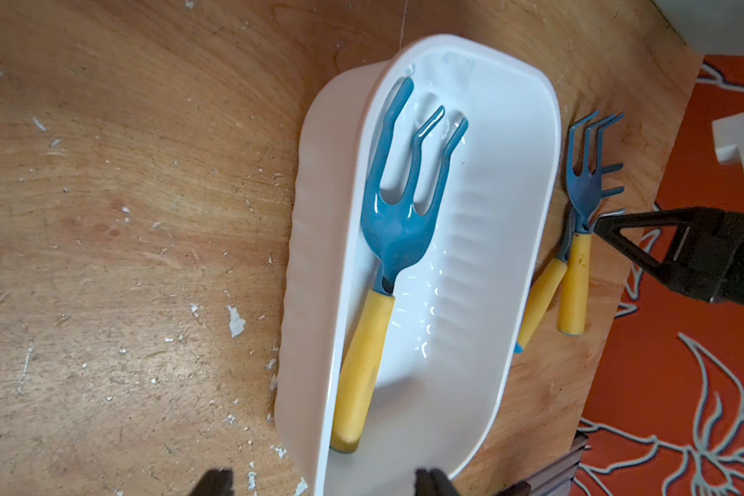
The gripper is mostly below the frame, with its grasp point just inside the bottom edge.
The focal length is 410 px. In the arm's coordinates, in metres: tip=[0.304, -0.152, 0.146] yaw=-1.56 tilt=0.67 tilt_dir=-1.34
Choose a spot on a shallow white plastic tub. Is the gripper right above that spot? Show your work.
Shallow white plastic tub: pixel (460, 294)
Going straight down, the gripper lands at: (150, 295)
Gap right in the picture: about 0.207 m
Gap up in the picture: about -0.045 m
Picture right, in the arm's axes = (cos(yaw), sin(yaw)) = (cos(-1.56), sin(-1.56)) = (0.011, -1.000)
Picture up, in the arm's axes = (-sin(yaw), cos(yaw)) = (1.000, 0.011)
Move = gap right * picture right + gap up * picture up = 0.207 * (0.011, -1.000) + (-0.045) * (1.000, 0.011) = (-0.043, -0.207) m
Goal = tip + move = (0.304, -0.152) + (-0.043, -0.207) = (0.261, -0.359) m
Length of the move = sqrt((-0.043)^2 + (-0.207)^2) = 0.211 m
Lined up (within 0.02 m)? 0.211 >= 0.02, so no
